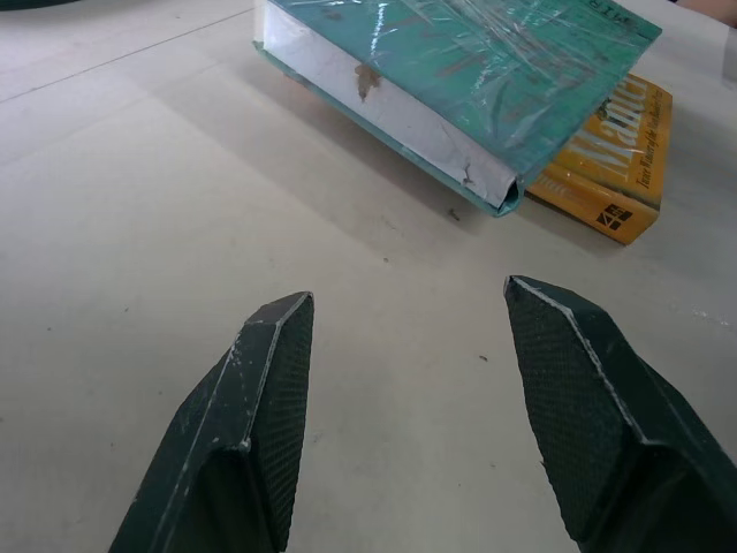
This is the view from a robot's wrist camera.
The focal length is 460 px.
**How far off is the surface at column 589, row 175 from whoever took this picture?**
20.4 cm from the camera.

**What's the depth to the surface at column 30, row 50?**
Maybe 23.1 cm.

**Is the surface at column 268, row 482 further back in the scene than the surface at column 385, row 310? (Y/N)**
N

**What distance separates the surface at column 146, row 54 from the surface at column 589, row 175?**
About 23.6 cm apart.

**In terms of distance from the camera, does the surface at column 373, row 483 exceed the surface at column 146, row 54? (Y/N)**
N

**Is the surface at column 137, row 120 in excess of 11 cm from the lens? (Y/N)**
Y

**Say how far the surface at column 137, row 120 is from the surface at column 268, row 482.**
About 20.2 cm apart.

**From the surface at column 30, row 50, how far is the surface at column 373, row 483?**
Approximately 26.9 cm.

